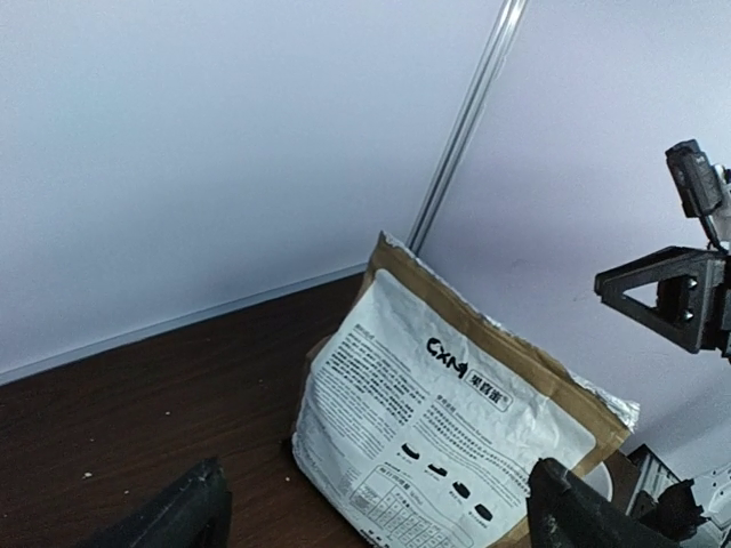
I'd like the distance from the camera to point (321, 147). About 0.572 metres.
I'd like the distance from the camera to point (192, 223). About 0.495 metres.
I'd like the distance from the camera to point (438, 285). About 0.296 metres.
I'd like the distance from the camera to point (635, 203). About 0.562 metres.
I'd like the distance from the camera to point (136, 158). About 0.381 metres.
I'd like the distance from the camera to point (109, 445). About 0.369 metres.
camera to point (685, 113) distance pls About 0.452 metres.
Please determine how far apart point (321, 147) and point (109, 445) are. About 0.522 metres.
